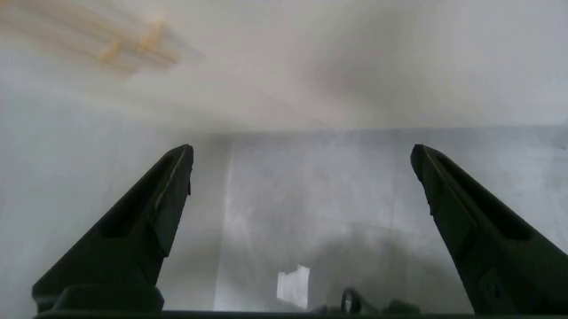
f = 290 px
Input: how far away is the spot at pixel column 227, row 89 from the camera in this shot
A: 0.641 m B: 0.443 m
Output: B
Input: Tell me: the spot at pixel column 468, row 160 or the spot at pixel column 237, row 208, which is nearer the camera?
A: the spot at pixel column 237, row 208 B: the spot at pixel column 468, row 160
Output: B
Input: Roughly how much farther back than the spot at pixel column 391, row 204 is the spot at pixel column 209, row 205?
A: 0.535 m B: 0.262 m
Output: B
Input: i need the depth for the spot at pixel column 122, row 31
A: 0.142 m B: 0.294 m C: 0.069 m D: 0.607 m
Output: B
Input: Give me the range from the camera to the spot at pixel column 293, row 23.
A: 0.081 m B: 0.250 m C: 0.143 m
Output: B
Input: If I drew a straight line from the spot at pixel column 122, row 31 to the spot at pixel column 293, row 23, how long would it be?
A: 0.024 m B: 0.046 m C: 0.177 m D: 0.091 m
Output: C
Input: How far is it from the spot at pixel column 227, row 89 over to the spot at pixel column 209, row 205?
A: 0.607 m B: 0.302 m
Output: A
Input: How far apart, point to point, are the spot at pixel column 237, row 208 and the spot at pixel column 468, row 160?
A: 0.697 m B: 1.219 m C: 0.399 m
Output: A
